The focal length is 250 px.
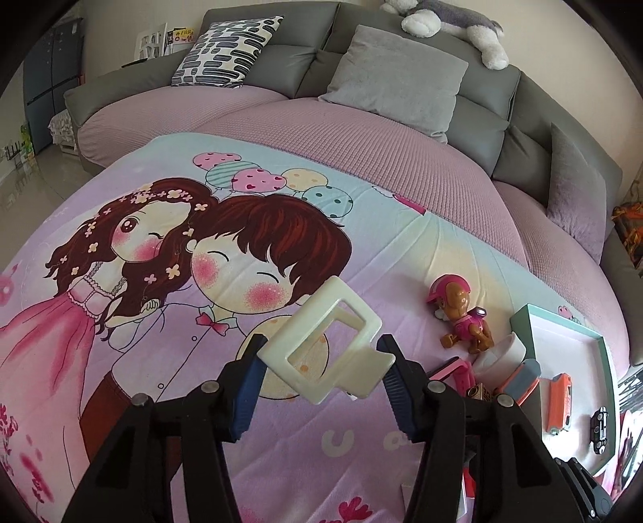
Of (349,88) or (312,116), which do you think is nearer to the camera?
(312,116)

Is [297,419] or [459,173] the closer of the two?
[297,419]

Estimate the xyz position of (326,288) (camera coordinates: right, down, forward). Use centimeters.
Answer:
(0.3, 0.5, 10.7)

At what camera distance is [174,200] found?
21.7 centimetres

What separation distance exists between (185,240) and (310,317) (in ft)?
0.51

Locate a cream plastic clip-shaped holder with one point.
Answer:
(326, 342)

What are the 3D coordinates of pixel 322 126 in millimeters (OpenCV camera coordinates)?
(5, -316, 448)

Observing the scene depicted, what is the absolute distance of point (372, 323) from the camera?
109mm

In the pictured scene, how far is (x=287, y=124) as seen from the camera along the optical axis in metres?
0.43

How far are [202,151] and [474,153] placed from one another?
2.705ft

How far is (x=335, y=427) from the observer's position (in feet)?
0.45

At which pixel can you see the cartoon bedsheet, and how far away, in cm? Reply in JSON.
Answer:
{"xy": [141, 362], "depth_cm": 13.1}

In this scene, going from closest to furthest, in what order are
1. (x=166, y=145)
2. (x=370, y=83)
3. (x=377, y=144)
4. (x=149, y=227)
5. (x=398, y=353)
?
(x=398, y=353) < (x=149, y=227) < (x=166, y=145) < (x=377, y=144) < (x=370, y=83)

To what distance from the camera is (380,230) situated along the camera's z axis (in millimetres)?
255

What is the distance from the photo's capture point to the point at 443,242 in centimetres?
26.8

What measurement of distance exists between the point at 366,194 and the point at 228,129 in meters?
0.32

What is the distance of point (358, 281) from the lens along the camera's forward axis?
0.679 ft

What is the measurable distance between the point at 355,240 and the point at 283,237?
6.9 centimetres

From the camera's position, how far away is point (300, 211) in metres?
0.24
